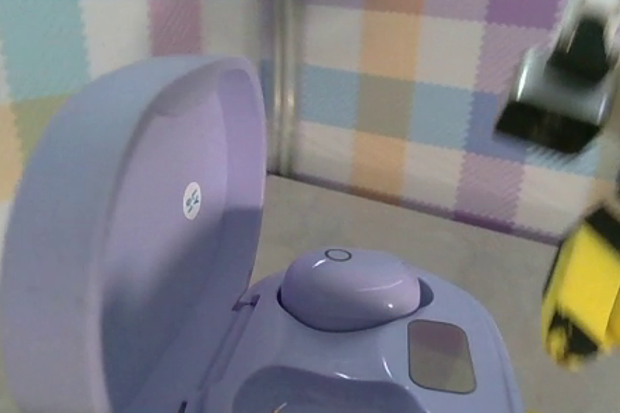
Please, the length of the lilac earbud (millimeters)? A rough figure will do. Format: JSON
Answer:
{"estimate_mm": 21}
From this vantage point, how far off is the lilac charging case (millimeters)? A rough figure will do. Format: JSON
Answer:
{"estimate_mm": 68}
